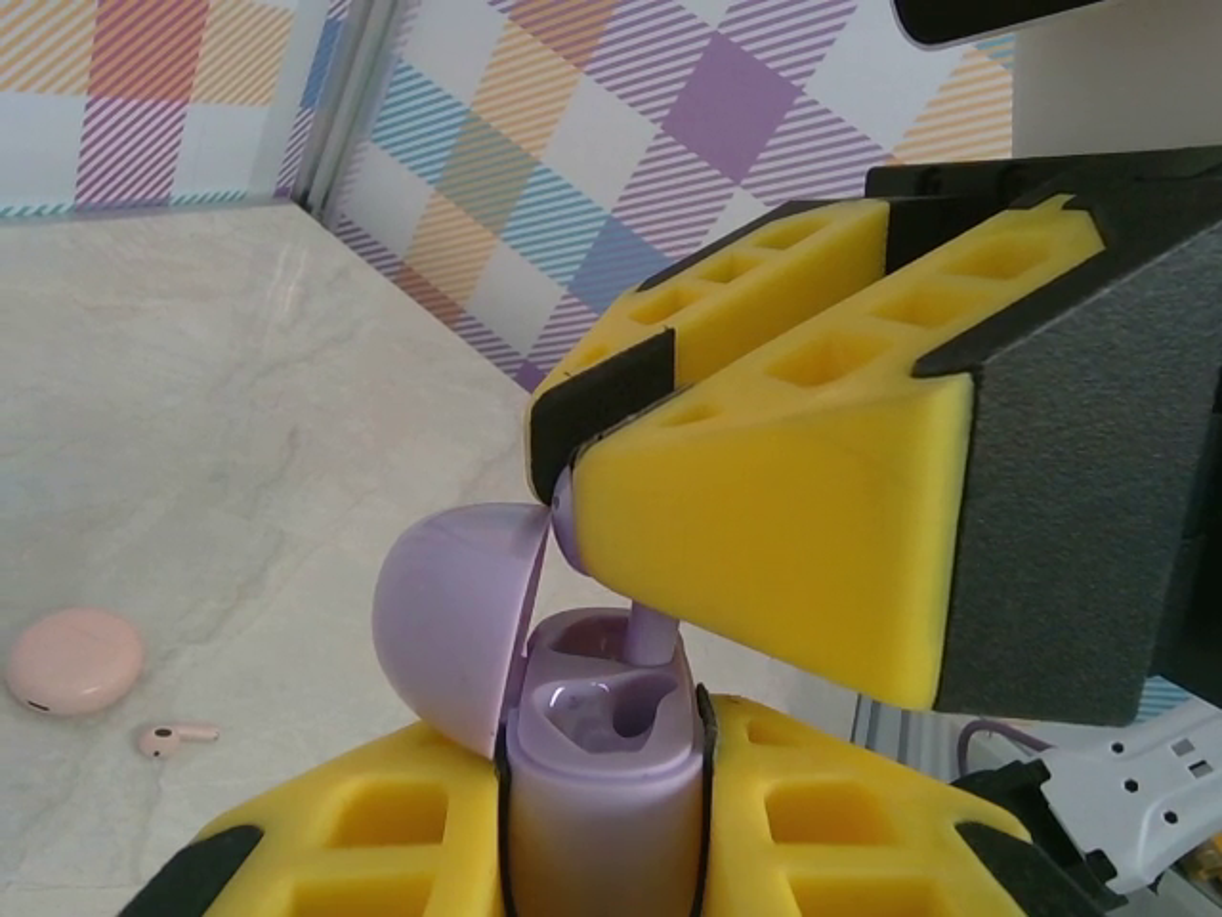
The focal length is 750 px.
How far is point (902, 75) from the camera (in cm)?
57.6
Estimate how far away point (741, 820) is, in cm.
6.1
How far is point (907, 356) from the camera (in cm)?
6.9
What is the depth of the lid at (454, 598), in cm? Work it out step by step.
Real size ≈ 2.2 cm
Edge pixels: (430, 722), (472, 507)
Size in the image = √((472 - 430)² + (722 - 507)²) = 219 px
Depth = focal length · real size / size in the image = 750 · 2.2 / 219 = 7.5 cm
